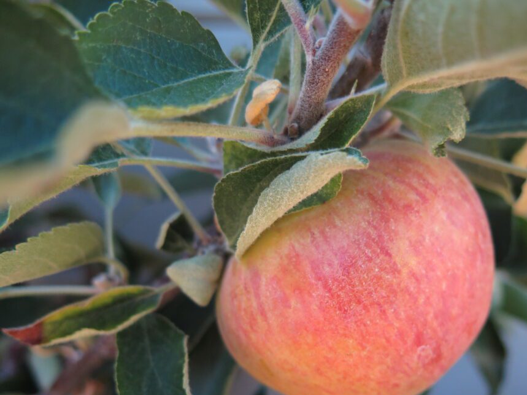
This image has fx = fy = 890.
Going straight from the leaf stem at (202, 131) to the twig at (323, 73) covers 3.6 cm.
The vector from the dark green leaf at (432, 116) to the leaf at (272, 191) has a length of 4.8 cm.
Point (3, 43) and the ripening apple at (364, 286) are 10.1 cm apart.
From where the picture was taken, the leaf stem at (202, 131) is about 20.0 cm away.
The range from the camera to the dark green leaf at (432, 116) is 22.5 cm.
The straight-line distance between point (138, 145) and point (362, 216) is 7.7 cm.
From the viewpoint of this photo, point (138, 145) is 26.0 cm away.
